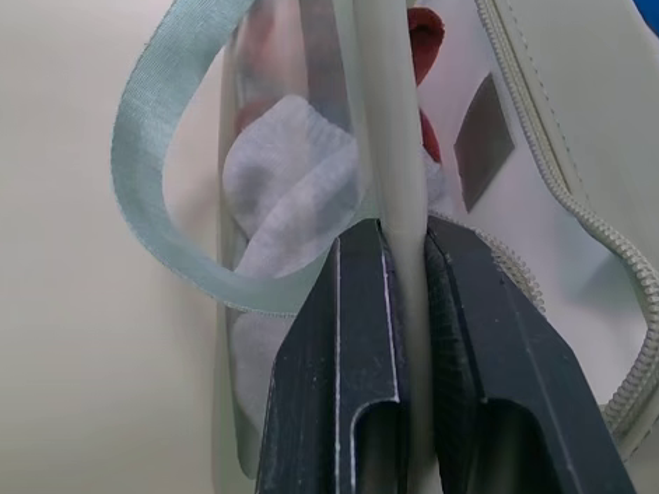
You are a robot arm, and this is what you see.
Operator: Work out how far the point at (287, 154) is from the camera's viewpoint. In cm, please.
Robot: 18.2 cm
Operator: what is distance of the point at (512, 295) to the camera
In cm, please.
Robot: 6.8 cm
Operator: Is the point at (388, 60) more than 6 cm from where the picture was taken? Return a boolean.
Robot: True
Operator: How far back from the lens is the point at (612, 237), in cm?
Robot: 8.4 cm
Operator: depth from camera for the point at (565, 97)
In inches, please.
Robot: 4.5 in
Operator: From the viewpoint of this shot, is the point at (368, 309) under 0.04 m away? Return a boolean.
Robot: False
